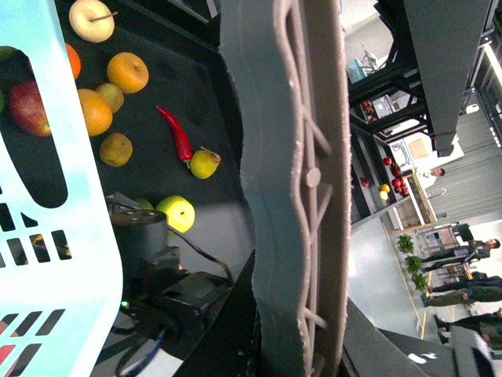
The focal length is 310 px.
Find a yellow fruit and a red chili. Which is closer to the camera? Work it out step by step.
Yellow fruit: pixel (115, 149), depth ≈ 55.1 cm
Red chili: pixel (180, 137), depth ≈ 73.2 cm
Comparison: 55.1 < 73.2
Answer: yellow fruit
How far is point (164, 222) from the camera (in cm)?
30.6
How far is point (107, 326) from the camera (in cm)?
21.7
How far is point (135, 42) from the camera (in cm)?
72.5
